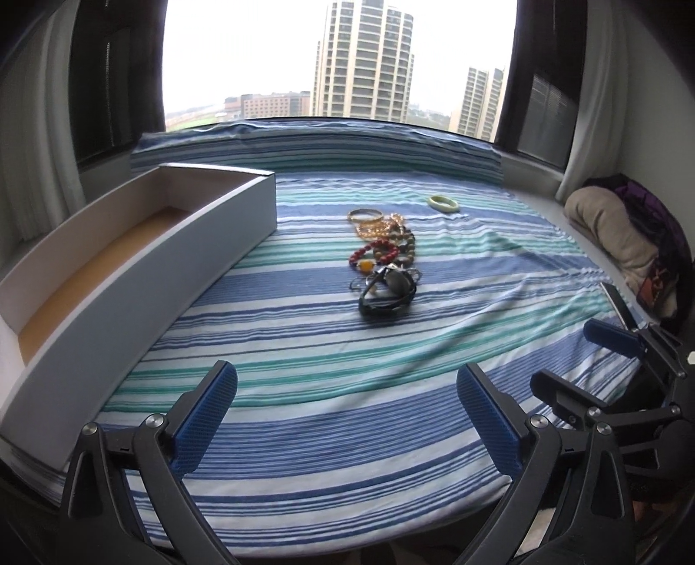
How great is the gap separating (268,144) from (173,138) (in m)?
0.298

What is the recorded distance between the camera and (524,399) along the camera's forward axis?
0.753ft

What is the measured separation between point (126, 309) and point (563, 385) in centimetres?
34.3

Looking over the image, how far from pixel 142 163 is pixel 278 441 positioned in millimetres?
772

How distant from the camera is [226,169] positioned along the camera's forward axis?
1.228 ft

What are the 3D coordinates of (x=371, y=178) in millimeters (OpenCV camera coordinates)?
(69, -283, 658)

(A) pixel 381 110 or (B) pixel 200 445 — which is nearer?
(B) pixel 200 445

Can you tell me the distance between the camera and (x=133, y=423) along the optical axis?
171 mm

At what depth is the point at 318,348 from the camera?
0.887 ft

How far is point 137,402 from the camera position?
0.189m

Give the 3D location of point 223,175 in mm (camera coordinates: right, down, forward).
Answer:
(-199, -183, 381)

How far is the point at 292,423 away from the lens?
0.206 m

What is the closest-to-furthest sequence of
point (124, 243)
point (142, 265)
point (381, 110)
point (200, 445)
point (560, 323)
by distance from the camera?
point (200, 445) < point (142, 265) < point (560, 323) < point (124, 243) < point (381, 110)

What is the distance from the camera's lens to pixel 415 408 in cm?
22.7

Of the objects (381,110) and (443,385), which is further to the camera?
(381,110)

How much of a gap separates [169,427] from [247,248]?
0.338 metres

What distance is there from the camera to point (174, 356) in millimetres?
238

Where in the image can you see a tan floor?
[87,278]
